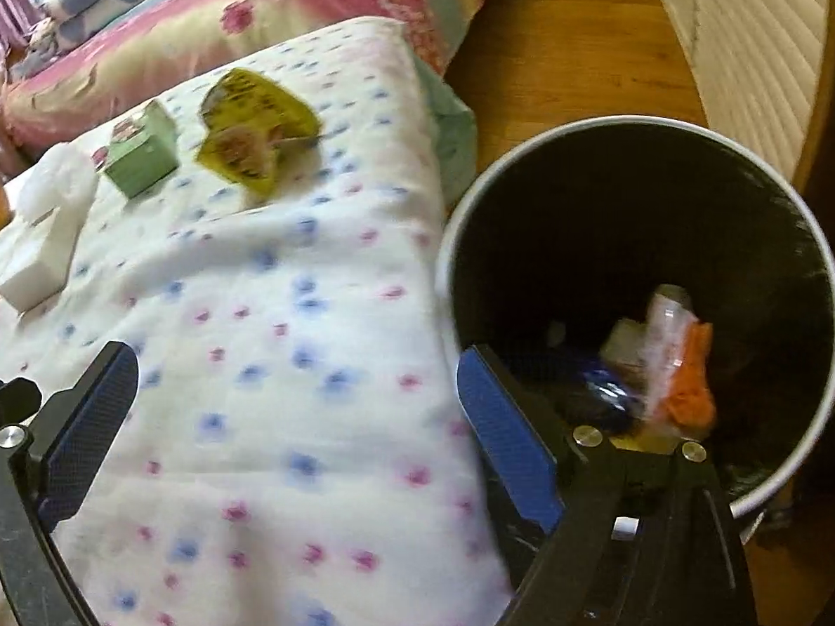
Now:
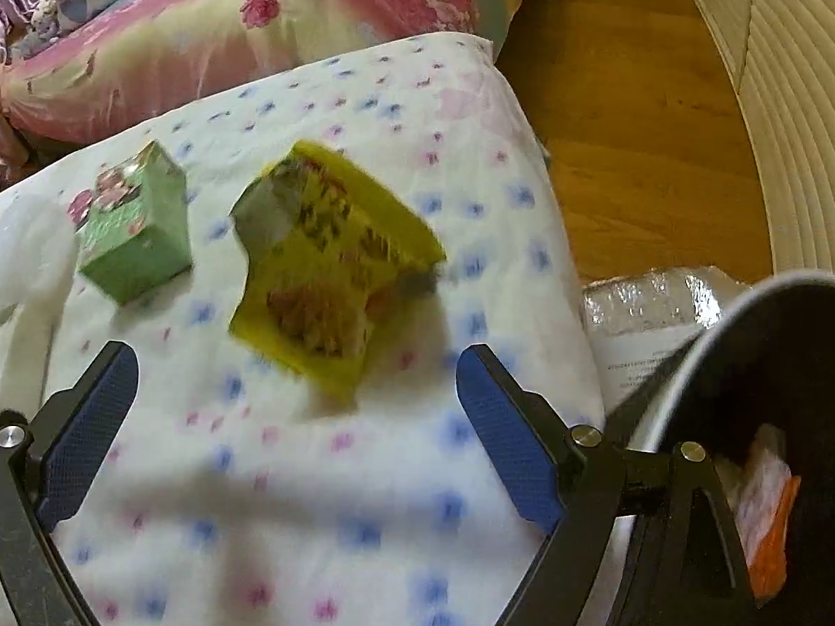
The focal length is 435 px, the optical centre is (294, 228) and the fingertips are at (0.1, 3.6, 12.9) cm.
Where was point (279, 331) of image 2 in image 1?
[222, 159]
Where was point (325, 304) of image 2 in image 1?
[247, 143]
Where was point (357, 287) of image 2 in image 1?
[267, 133]
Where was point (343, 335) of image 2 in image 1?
[260, 166]
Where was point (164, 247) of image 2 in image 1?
[161, 152]
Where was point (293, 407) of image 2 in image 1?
[232, 210]
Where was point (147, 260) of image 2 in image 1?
[149, 163]
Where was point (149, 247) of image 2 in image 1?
[151, 151]
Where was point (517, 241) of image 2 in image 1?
[370, 115]
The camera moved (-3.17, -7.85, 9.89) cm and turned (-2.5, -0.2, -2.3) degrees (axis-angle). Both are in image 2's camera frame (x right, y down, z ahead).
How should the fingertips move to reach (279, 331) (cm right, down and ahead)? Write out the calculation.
Match in image 1: (222, 159)
Lens distortion: small
Without the rotation = (222, 159) rotated by (2.5, 0.2, 2.3) degrees = (226, 137)
Disparity in y = 137 - 331 = -194 px
Pixels from centre = 137 - 228 = -91 px
Depth = (focal length * move down - pixels from centre * move ahead) / disparity = (435 * (-7.85) - (-91) * 9.89) / (-194) = (-3414.75 - (-899.99)) / (-194) = -2514.76 / (-194) = 13.0 cm
Right of the camera = (x - centre x) * depth / focal length = (279 - 294) * 13.0 / 435 = -0.4 cm
Down from the camera = (y - centre y) * depth / focal length = (331 - 228) * 13.0 / 435 = 3.1 cm
From the fingertips = (right, down, depth) - fingertips = (-0.4, 3.1, 13.0) - (0.1, 3.6, 12.9) = (-0.5, -0.5, 0.1) cm
Would the fingertips close on that exact spot? yes
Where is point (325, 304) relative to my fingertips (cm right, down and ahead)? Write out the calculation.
Match in image 1: (247, 143)
Lens distortion: small
Without the rotation = (247, 143) rotated by (2.5, 0.2, 2.3) degrees = (252, 121)
Disparity in y = 121 - 304 = -183 px
Pixels from centre = 121 - 228 = -107 px
Depth = (focal length * move down - pixels from centre * move ahead) / disparity = (435 * (-7.85) - (-107) * 9.89) / (-183) = (-3414.75 - (-1058.23)) / (-183) = -2356.52 / (-183) = 12.9 cm
Right of the camera = (x - centre x) * depth / focal length = (325 - 294) * 12.9 / 435 = 0.9 cm
Down from the camera = (y - centre y) * depth / focal length = (304 - 228) * 12.9 / 435 = 2.3 cm
From the fingertips = (right, down, depth) - fingertips = (0.9, 2.3, 12.9) - (0.1, 3.6, 12.9) = (0.8, -1.3, 0.0) cm
Would the fingertips close on that exact spot? maybe
